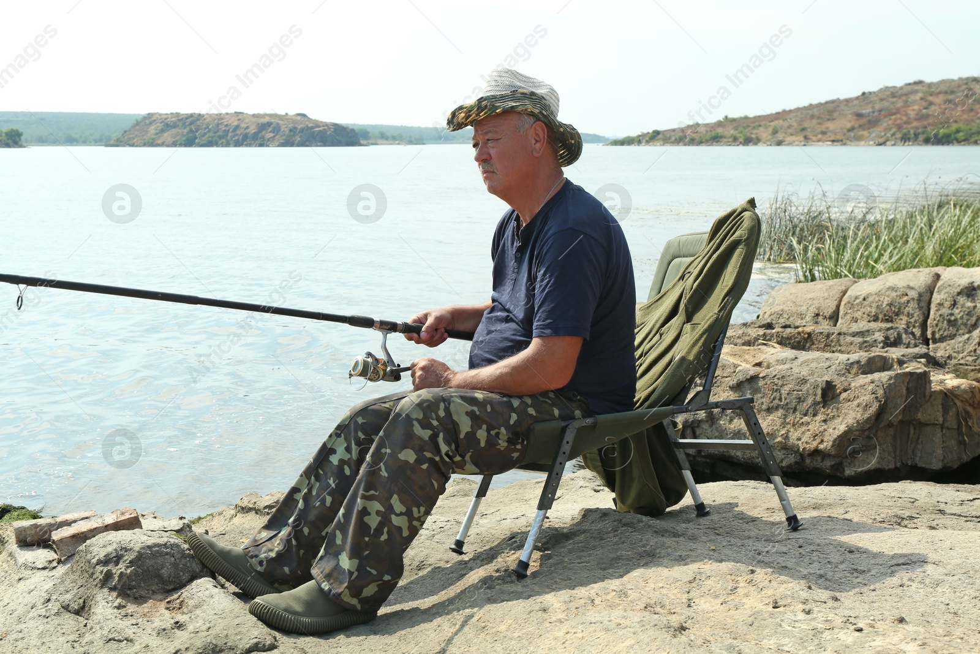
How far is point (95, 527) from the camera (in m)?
3.445
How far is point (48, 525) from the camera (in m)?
3.613
